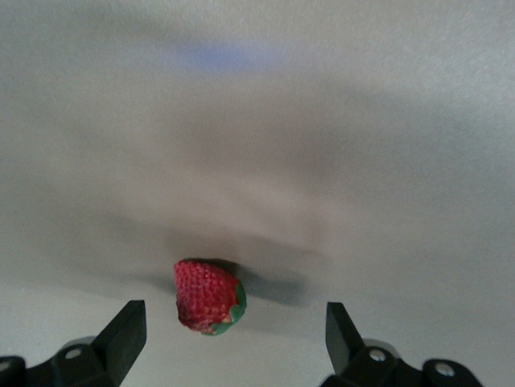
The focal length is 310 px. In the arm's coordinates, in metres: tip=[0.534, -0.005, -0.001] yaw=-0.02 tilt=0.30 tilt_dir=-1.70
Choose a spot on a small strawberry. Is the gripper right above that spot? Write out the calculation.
Small strawberry: pixel (212, 300)
Going straight down, the gripper lands at: (240, 299)
Gap right in the picture ≈ -0.010 m
Gap up in the picture ≈ 0.022 m
Picture right, in the arm's axes = (cos(yaw), sin(yaw)) = (cos(-0.02), sin(-0.02)) = (1.000, -0.020)
Picture up, in the arm's axes = (-sin(yaw), cos(yaw)) = (0.020, 1.000)
Move = gap right · picture right + gap up · picture up = -0.010 · (1.000, -0.020) + 0.022 · (0.020, 1.000) = (-0.010, 0.022) m
Target = tip + move = (0.534, -0.005) + (-0.010, 0.022) = (0.524, 0.017) m
Distance to move = √((-0.010)² + 0.022²) = 0.024 m
Lined up (within 0.02 m)? 0.024 ≥ 0.02, so no
